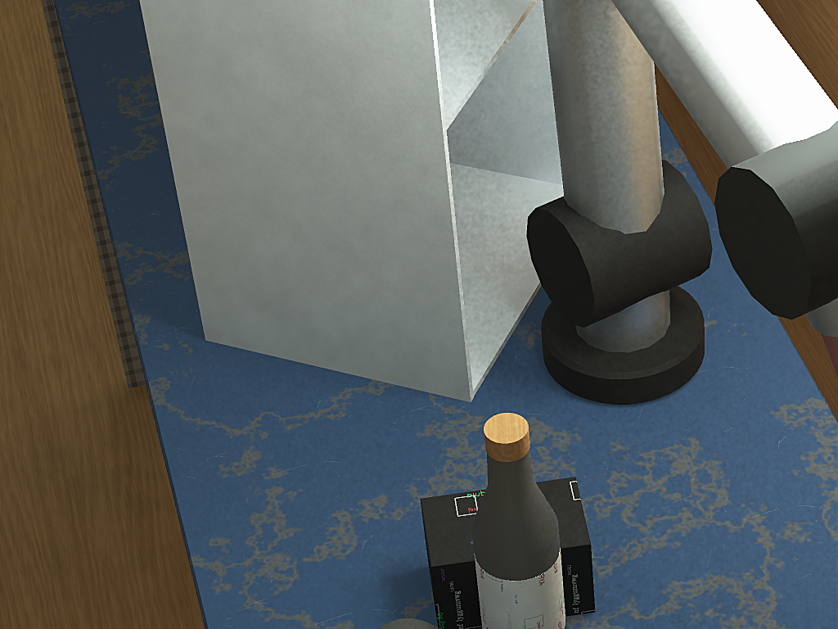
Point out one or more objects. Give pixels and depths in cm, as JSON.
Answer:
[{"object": "bottle", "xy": [515, 536], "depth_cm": 165.7}]

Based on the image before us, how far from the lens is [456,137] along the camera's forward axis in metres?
2.210

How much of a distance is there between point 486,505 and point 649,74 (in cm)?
37.6

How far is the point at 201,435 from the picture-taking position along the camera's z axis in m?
1.991

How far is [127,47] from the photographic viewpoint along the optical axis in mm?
2439

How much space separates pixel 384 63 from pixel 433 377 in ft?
1.011

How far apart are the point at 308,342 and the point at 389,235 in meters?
0.163

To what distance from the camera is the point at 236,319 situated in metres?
2.048

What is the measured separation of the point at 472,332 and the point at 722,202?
0.541 meters

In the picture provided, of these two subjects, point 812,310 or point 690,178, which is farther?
point 690,178

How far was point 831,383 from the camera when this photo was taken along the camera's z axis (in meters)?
2.655

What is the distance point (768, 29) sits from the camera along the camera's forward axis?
62.43 inches

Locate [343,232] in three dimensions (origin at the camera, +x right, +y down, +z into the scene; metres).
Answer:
(-0.060, -0.065, 1.928)

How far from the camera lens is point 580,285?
1904 mm

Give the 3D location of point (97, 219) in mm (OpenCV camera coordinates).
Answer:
(-432, -127, 3274)

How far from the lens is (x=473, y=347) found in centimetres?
203.4

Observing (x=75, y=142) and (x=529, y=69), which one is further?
(x=75, y=142)
